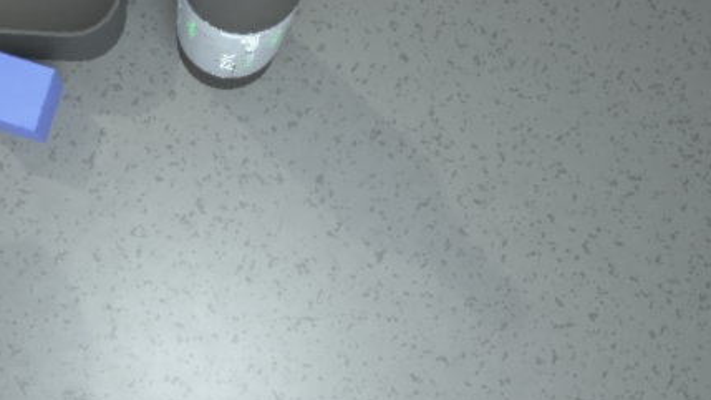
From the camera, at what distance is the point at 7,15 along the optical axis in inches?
26.17

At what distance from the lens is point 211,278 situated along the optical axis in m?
0.68

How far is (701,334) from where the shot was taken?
2.458 ft

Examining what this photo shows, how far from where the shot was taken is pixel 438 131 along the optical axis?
0.72 metres

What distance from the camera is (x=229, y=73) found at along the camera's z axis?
2.117 ft

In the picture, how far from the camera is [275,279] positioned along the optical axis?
0.69m

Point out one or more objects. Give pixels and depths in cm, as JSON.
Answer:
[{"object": "block", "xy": [20, 97], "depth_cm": 61.0}]
